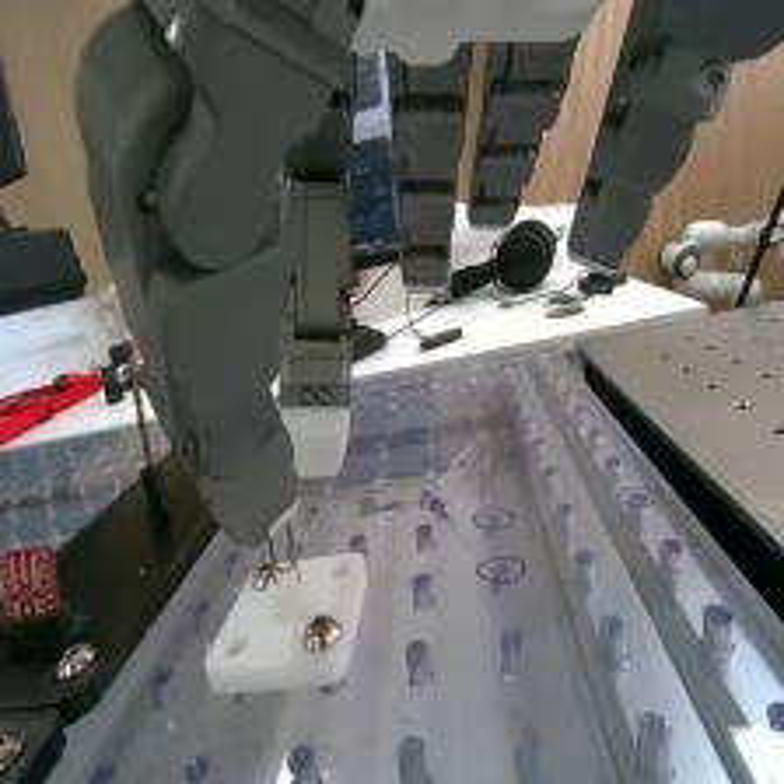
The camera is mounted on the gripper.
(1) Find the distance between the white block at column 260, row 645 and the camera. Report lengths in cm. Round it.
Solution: around 13 centimetres
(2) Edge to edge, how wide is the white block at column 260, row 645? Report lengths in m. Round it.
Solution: around 0.04 metres
